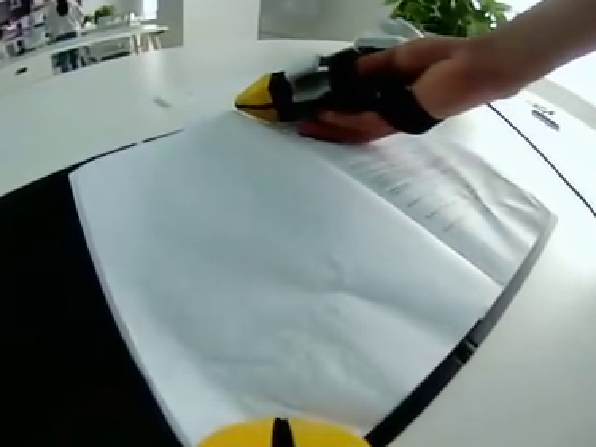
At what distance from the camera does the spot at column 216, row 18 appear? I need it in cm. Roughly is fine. 239 cm
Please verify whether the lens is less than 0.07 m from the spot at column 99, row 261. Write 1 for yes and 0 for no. 0
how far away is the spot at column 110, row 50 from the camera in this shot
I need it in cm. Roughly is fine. 313 cm
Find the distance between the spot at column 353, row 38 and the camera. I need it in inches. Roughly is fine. 105 in
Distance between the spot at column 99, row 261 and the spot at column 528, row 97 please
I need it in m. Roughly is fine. 1.59 m
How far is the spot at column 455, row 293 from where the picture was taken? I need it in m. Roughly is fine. 0.17 m
